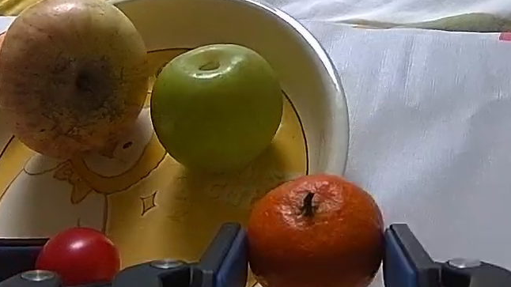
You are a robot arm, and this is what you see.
Would the green fruit @ x=216, y=102 be too wide for fingers opened to 24 millimeters? yes
Someone wants to drag the green fruit @ x=216, y=102 to the tomato @ x=80, y=255. Do they drag it right or left in the picture? left
Down or up in the picture: which way must the tomato @ x=80, y=255 go to end up at the green fruit @ x=216, y=102? up
